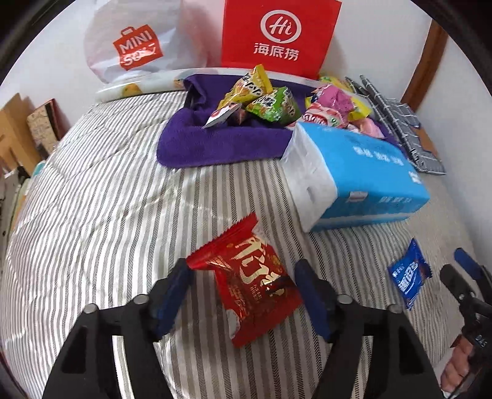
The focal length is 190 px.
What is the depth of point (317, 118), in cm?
21.3
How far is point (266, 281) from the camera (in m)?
0.10
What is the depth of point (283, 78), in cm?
29.3
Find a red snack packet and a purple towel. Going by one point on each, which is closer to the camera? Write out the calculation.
Red snack packet: pixel (258, 294), depth ≈ 10.0 cm
Purple towel: pixel (187, 144), depth ≈ 15.8 cm
Compare the depths: 10.0 < 15.8
Answer: red snack packet
